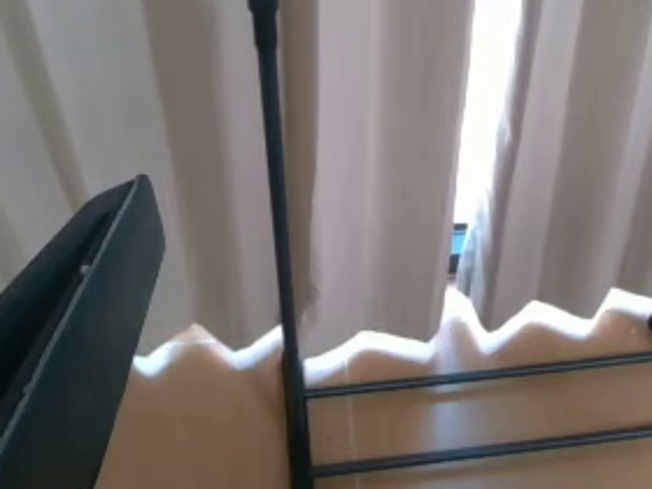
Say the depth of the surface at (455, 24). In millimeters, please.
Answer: about 1083 millimeters
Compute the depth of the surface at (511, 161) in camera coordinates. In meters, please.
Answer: about 1.238 meters
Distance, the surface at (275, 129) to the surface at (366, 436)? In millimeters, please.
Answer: about 658 millimeters
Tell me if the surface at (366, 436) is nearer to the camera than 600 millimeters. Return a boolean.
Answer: false
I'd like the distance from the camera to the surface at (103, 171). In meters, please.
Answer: about 1.237 meters
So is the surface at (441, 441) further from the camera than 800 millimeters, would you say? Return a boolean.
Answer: true
